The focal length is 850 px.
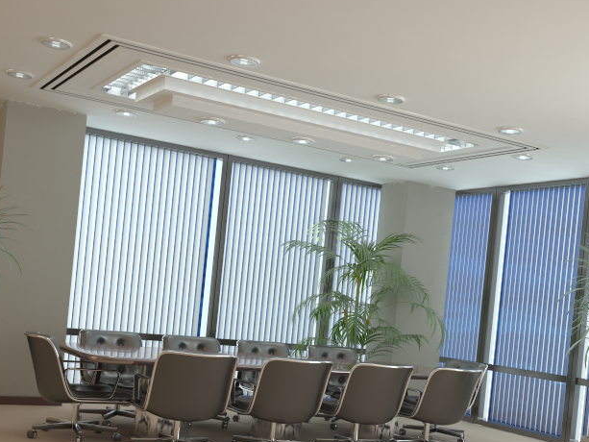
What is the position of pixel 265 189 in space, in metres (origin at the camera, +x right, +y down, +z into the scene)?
(-0.37, -0.39, 10.92)

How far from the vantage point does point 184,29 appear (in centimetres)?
584

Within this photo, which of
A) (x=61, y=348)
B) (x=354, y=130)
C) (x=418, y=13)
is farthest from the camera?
(x=354, y=130)

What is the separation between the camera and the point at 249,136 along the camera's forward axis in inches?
364

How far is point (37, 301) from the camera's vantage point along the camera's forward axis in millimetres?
8700

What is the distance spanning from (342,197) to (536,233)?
262cm

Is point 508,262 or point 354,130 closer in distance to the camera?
point 354,130

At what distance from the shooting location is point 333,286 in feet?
37.3

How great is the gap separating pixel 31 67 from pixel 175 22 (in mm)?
2132

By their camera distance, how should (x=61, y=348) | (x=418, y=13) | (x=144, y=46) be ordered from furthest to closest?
1. (x=61, y=348)
2. (x=144, y=46)
3. (x=418, y=13)

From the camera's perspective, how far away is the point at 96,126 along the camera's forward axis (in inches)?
379

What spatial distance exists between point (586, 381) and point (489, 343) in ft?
5.52

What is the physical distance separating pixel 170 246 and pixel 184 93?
3360 mm

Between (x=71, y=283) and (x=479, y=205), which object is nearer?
(x=71, y=283)

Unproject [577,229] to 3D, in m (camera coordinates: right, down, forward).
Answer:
(3.29, 0.10, 9.81)

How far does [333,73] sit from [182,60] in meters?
1.14

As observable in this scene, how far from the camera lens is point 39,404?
340 inches

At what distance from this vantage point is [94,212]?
32.2ft

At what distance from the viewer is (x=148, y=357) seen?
264 inches

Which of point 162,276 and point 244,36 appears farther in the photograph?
point 162,276

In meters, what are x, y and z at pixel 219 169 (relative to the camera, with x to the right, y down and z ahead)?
(-0.92, -0.62, 10.57)

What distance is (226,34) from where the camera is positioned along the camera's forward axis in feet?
19.2

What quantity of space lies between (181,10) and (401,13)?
4.53 ft
